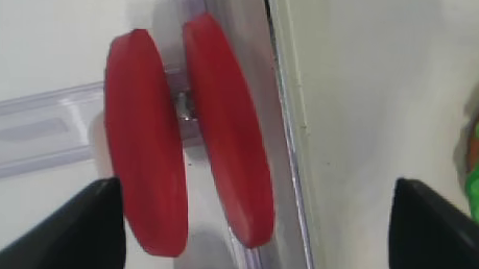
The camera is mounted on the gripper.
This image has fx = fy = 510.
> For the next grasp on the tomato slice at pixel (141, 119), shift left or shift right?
For the tomato slice at pixel (141, 119), it's left.
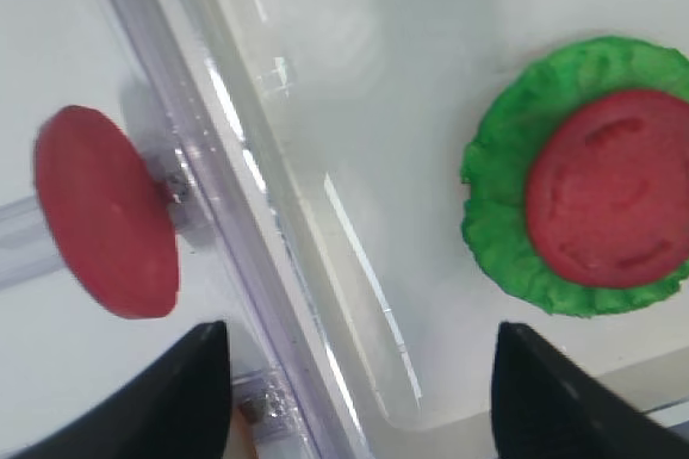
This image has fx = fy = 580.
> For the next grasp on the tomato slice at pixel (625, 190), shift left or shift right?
For the tomato slice at pixel (625, 190), it's right.
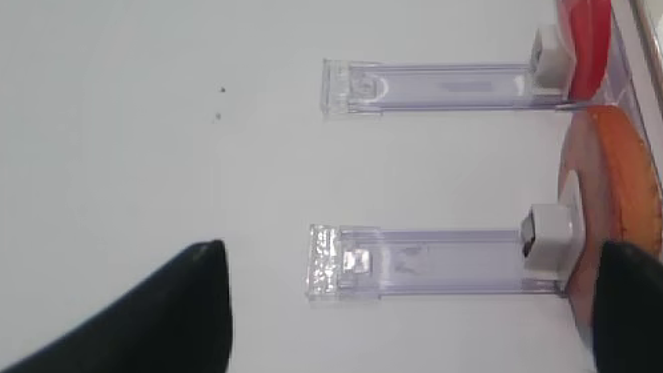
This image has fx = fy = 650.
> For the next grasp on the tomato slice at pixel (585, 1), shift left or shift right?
For the tomato slice at pixel (585, 1), it's right.
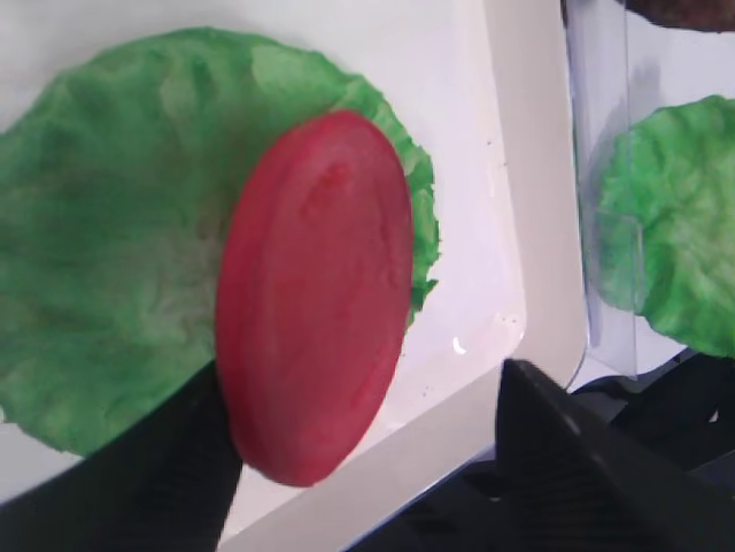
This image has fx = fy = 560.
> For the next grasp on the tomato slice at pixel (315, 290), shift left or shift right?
For the tomato slice at pixel (315, 290), it's left.
